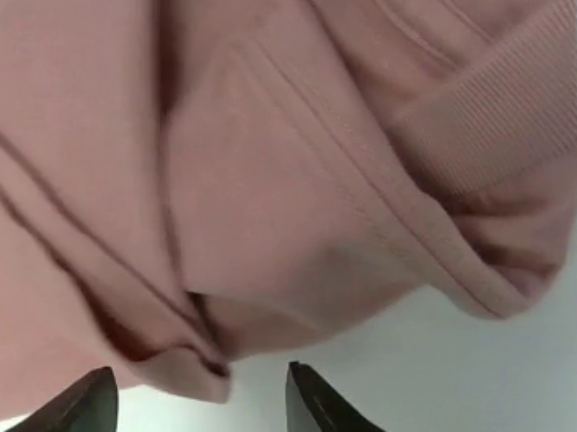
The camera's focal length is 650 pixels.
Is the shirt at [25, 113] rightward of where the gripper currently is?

Nope.

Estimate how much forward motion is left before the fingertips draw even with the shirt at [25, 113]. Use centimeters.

6 cm in the pointing direction.

